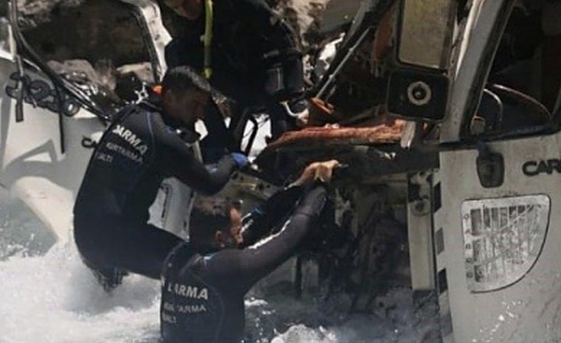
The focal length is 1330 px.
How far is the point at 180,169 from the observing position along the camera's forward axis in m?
6.06

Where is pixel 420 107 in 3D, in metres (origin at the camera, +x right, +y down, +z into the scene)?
(0.48, -0.22, 4.52)

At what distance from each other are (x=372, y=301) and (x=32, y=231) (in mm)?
2529

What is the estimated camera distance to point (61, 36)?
443 inches

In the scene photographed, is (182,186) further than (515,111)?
Yes

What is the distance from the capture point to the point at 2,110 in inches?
297

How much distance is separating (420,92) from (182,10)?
2.90m

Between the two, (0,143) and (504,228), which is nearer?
(504,228)

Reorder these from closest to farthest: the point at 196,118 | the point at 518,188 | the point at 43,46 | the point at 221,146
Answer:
the point at 518,188, the point at 196,118, the point at 221,146, the point at 43,46

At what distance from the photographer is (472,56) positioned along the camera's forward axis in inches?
187

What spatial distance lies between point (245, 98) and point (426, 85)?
2959mm

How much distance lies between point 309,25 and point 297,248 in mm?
6523

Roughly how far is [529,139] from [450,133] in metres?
0.33

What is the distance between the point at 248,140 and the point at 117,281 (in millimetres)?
1147

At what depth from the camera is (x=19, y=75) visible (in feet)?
24.8

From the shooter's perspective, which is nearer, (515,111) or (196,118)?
(515,111)

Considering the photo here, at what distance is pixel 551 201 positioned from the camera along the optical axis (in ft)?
14.8

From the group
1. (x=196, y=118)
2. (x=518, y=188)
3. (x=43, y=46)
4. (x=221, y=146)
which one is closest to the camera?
(x=518, y=188)

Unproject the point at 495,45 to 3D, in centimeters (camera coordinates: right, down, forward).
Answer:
(76, -45, 470)

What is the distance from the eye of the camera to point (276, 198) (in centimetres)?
616

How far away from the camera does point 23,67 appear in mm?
7594

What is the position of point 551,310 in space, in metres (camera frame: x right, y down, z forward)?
(0.94, 0.48, 4.57)

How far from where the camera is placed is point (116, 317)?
22.1ft
